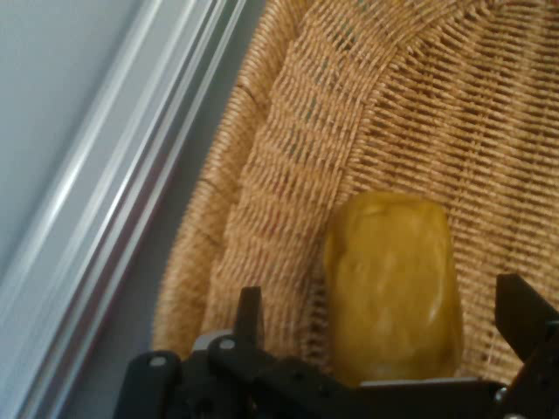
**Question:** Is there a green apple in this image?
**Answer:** No.

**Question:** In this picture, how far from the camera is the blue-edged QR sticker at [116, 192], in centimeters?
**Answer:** Blue-edged QR sticker not visible.

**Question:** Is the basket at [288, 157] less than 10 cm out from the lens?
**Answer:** No.

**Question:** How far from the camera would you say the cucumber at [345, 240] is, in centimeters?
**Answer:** Not found.

